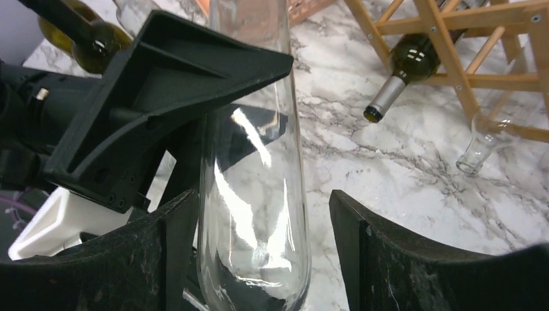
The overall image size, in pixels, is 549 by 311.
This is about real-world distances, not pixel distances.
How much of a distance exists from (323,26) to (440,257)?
22.29 inches

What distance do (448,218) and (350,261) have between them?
1.406ft

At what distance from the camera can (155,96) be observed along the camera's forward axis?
14.9cm

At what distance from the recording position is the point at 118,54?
164 mm

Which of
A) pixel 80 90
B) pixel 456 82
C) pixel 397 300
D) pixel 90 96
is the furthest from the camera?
pixel 456 82

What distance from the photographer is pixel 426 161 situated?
476 millimetres

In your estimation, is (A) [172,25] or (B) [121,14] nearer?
(A) [172,25]

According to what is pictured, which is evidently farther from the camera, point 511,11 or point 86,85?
point 511,11

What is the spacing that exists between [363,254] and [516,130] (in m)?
0.447

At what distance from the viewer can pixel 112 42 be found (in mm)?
370

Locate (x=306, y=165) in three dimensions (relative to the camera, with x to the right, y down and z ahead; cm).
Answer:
(5.6, 1.8, 49.9)

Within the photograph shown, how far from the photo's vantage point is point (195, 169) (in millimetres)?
201

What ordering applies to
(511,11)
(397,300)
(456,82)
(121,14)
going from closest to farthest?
(397,300), (511,11), (121,14), (456,82)

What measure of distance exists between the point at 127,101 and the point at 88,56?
0.283 meters

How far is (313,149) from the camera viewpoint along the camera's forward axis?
0.504 m

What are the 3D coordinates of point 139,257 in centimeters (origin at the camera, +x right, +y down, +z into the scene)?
(-4.0, 3.0, 8.4)

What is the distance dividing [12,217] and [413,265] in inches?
28.29

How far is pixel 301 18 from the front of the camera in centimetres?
55.5

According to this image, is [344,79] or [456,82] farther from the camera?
[344,79]

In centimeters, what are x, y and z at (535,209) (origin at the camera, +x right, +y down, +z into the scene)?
(40.7, 8.4, 44.0)

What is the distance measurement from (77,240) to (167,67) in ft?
0.345

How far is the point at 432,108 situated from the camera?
49.5 cm

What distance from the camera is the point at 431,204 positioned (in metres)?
0.460
